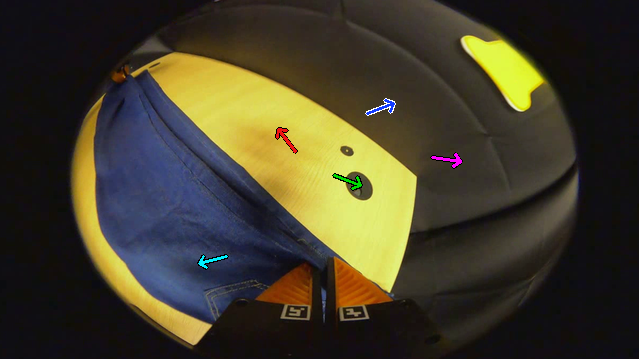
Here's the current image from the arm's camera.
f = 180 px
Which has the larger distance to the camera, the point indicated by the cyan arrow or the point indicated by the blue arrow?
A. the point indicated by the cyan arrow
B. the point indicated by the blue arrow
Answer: B
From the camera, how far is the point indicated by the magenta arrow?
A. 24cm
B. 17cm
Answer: A
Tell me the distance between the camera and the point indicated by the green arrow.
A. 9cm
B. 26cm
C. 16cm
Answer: B
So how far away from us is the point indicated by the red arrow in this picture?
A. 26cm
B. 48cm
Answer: A
